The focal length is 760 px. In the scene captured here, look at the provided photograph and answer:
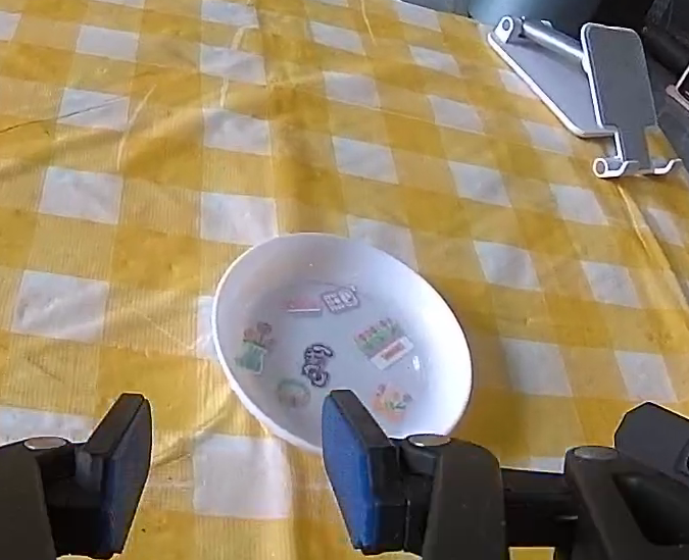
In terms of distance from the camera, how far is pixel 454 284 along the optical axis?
1.048ft

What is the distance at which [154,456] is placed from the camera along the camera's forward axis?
0.725 feet

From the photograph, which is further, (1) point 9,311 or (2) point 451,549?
(1) point 9,311

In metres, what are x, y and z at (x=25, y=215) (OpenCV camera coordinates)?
(-0.116, -0.023, 0.261)

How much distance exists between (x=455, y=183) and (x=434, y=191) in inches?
0.62

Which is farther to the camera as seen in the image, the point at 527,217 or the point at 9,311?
the point at 527,217

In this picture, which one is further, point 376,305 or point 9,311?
point 376,305

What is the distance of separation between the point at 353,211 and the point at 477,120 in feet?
0.41

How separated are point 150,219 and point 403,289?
10.0cm

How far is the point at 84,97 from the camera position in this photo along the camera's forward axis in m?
0.31

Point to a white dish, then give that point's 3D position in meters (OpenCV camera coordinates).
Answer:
(339,341), at (-0.002, 0.022, 0.273)

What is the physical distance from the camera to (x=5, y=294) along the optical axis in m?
0.24

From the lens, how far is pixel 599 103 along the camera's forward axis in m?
0.42

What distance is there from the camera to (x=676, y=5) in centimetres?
186.7

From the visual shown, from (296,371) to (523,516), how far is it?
6.58 inches

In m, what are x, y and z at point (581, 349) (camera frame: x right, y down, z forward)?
(0.104, 0.031, 0.321)

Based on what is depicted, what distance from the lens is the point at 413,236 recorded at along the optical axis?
33.0cm

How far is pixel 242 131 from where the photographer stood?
0.34 meters
